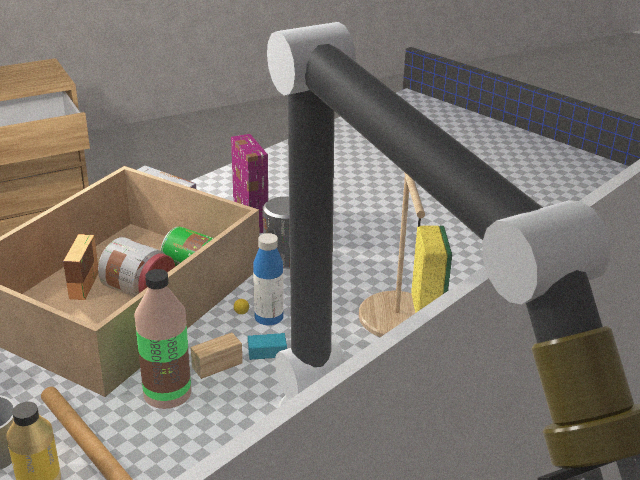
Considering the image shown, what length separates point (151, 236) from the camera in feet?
5.491

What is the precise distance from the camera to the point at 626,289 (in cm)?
156.3

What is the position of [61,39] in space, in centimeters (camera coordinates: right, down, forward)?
(-109.1, -84.7, 379.0)

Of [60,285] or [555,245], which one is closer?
[555,245]

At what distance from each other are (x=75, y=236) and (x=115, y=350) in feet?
1.198

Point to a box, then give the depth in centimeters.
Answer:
(81, 267), 146.8 centimeters

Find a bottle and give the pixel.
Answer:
(268, 281)

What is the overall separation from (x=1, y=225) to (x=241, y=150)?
4.942 ft

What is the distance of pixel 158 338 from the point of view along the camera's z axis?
3.990ft

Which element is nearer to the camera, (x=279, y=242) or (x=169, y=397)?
(x=169, y=397)

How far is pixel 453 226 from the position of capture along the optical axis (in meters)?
1.731

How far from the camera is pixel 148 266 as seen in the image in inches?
56.92

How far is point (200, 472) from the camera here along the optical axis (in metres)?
0.844

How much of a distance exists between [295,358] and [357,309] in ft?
1.121

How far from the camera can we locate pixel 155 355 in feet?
4.041

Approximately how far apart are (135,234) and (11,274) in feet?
0.881

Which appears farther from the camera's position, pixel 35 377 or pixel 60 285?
pixel 60 285

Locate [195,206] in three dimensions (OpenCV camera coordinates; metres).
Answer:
(-0.221, -0.060, 1.597)

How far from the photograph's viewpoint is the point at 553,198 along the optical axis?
1.834 m
